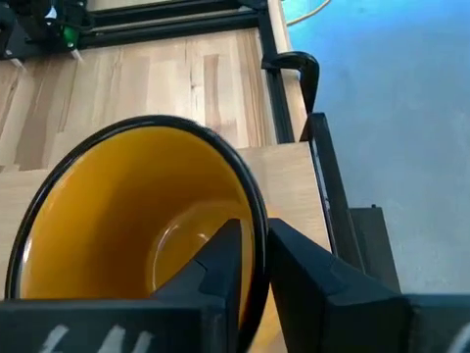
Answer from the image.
<question>how far is the hand from the amber mug at the finger tips
Give it in mm. Tell me briefly.</question>
<answer>Measured at the fingertips, my distance to the amber mug is 68mm.</answer>
